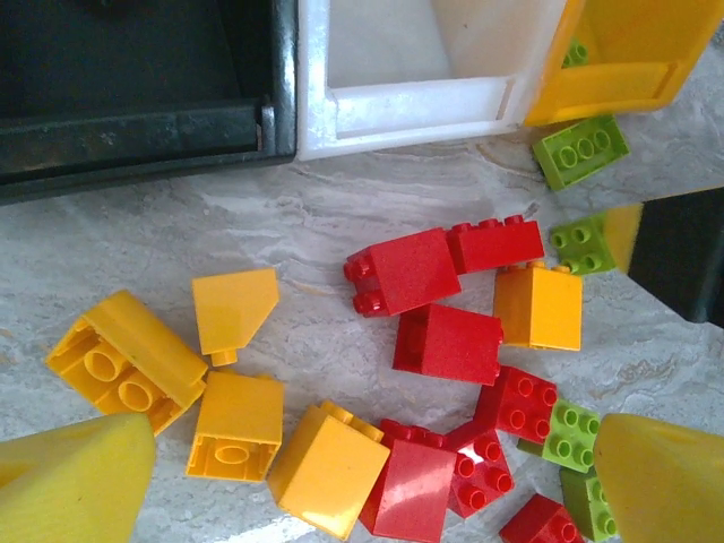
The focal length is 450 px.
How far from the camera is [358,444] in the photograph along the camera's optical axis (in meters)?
0.178

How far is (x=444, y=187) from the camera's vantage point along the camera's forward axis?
9.64 inches

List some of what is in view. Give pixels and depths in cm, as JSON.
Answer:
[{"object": "orange-yellow brick", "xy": [328, 470], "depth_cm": 17.3}, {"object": "red brick", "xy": [413, 487], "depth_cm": 18.4}]

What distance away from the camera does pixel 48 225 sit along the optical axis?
17.7cm

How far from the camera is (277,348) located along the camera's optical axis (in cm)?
20.3

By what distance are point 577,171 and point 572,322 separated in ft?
0.330

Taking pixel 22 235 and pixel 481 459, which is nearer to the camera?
pixel 22 235

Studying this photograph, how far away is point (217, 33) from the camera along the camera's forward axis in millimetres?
208

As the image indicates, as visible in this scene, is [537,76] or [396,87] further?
[537,76]

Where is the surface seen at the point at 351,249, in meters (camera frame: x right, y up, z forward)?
(-0.008, 0.011, 0.221)

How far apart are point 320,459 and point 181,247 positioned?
107 mm

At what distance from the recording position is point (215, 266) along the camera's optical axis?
0.198m

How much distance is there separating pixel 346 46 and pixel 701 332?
0.975ft

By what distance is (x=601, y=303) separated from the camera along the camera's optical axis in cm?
27.4

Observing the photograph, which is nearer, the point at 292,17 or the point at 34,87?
the point at 292,17

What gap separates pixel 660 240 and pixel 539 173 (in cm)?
9.1

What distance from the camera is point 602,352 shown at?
269 mm

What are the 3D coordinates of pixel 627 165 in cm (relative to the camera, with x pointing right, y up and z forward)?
(17.6, 7.2, 29.8)
